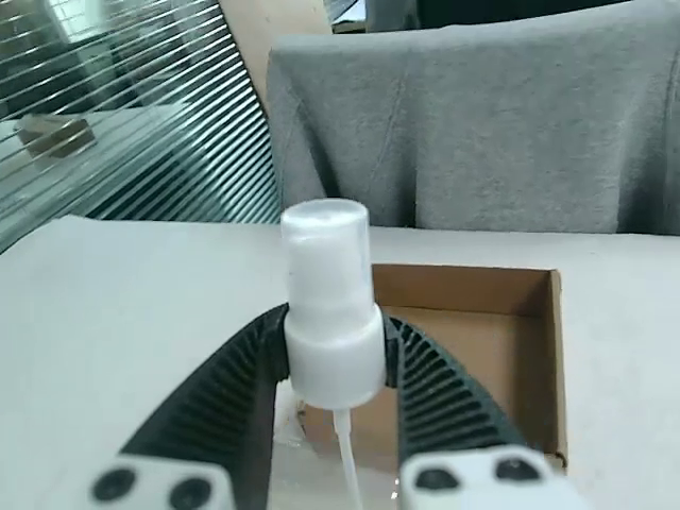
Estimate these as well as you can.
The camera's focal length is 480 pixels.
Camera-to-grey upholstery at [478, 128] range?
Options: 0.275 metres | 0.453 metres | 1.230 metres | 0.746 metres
0.453 metres
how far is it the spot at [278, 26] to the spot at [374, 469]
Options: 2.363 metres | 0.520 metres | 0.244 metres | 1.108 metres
1.108 metres
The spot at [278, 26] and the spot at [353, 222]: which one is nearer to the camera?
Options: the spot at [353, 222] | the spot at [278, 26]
the spot at [353, 222]
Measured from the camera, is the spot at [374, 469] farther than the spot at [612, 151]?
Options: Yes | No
No
